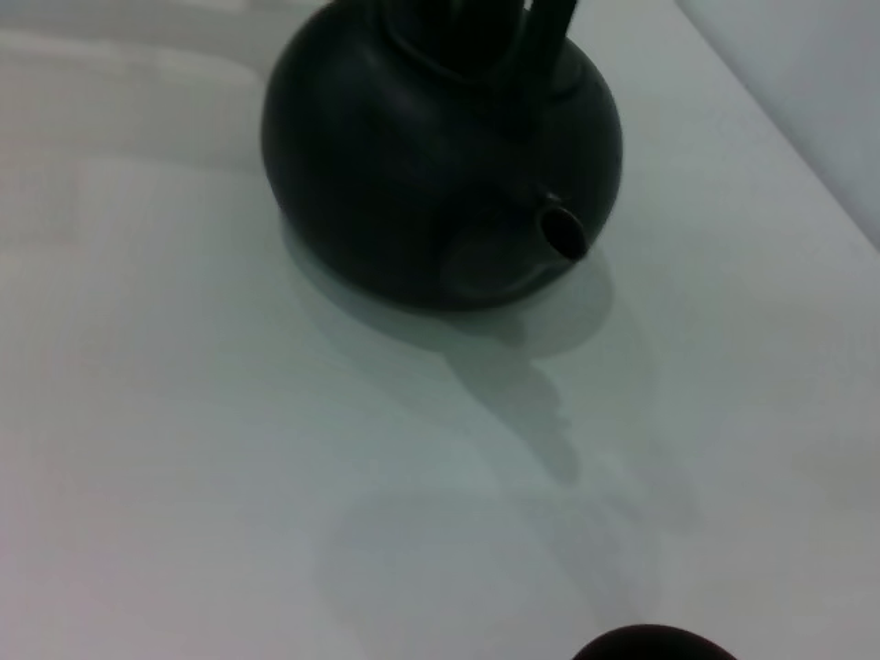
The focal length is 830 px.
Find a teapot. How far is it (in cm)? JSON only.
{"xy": [414, 165], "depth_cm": 24.4}
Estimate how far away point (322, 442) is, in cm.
25.6
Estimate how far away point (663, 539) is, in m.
0.265
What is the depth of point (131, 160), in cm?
32.5
